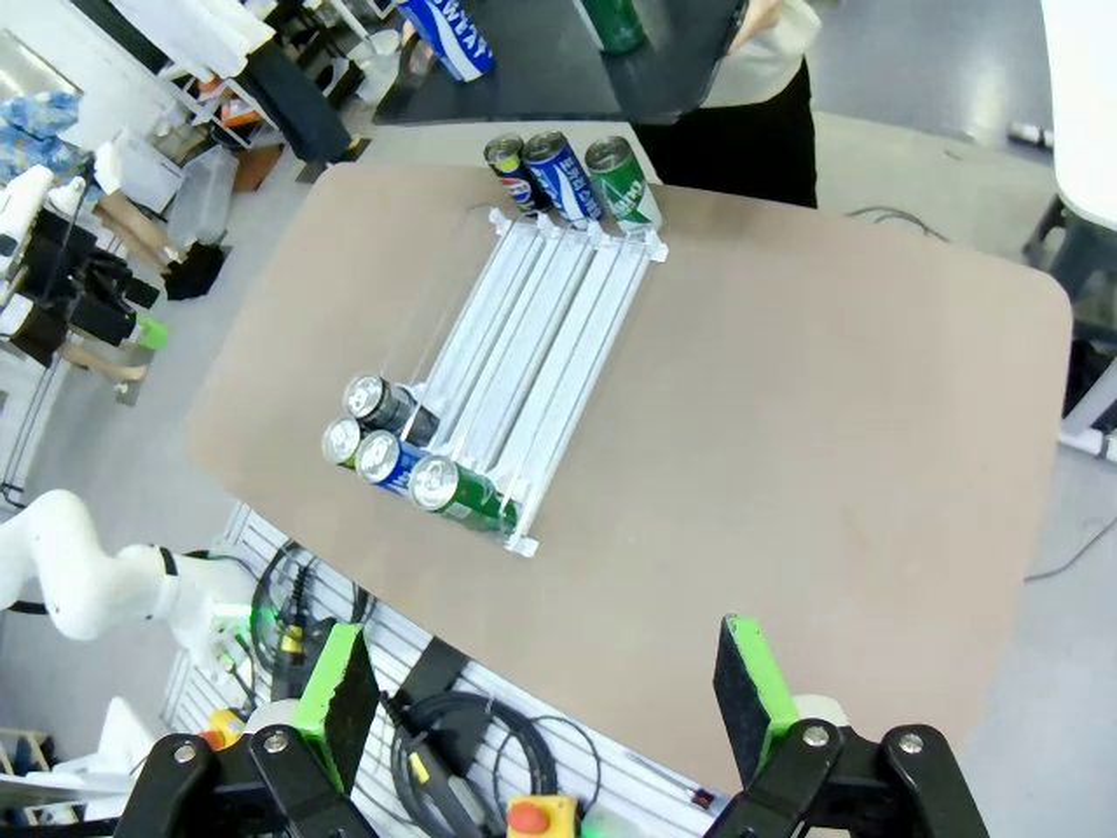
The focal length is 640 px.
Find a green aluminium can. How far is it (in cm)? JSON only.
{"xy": [611, 157], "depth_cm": 62.0}
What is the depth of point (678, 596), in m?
0.579
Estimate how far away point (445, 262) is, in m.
0.841
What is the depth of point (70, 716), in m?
2.284
